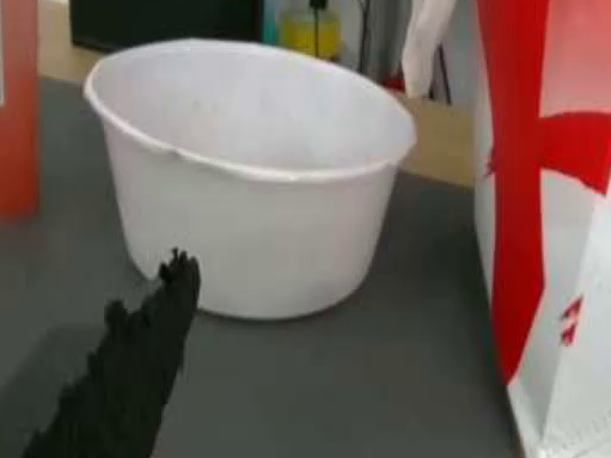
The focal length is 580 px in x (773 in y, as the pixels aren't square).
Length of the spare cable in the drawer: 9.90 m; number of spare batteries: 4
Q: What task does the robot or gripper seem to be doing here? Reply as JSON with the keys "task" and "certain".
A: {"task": "working near or reaching towards a container on a table", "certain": false}
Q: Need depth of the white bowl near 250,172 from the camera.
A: The depth is 34.1 cm.
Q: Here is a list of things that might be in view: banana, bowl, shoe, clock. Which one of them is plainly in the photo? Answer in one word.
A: Bowl
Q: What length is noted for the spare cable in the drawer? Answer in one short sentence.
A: The spare cable's noted length is 9.90 m.
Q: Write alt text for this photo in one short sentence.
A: A white plastic bowl sits on a dark grey surface beside a red and white object, with a black gripper finger in front.
